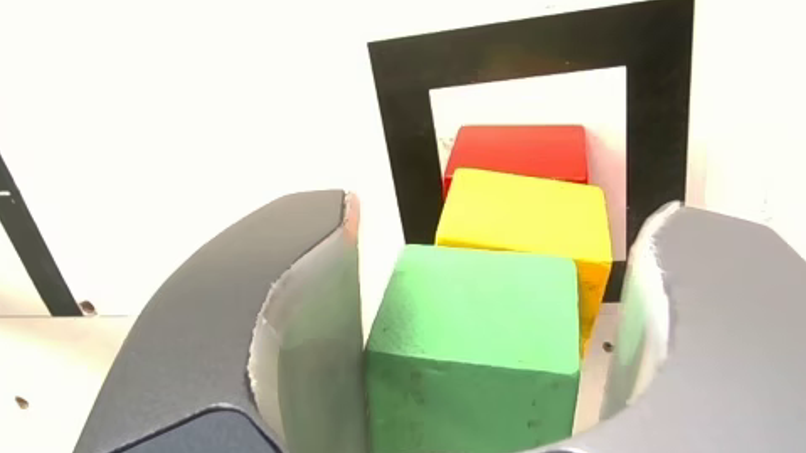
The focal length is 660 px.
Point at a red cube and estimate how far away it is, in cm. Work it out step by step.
Pixel: (549, 152)
Edges: (448, 162), (585, 148)
Apparent size = √((585 - 448)² + (162 - 148)²) = 138 px
Real size ≈ 4.2 cm
Depth = focal length · real size / apparent size = 660 · 4.2 / 138 = 20.1 cm
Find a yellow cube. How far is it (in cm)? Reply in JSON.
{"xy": [493, 211], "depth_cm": 16.8}
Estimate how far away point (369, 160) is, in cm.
23.9
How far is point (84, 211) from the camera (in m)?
0.288
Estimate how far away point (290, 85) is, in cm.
23.1
